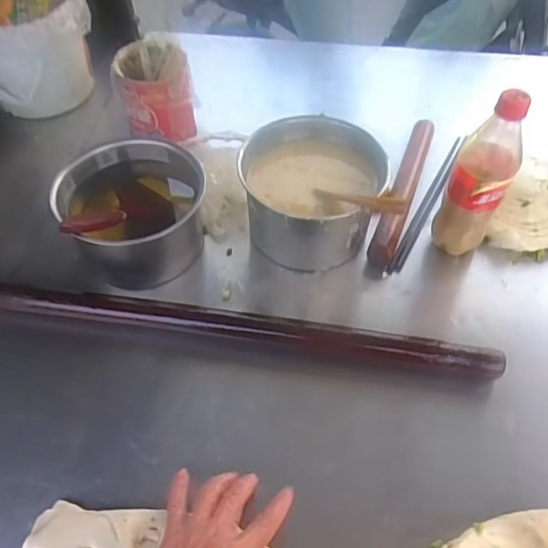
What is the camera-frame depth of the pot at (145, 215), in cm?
62.6
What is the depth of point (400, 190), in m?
0.700
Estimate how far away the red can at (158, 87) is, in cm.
75.1
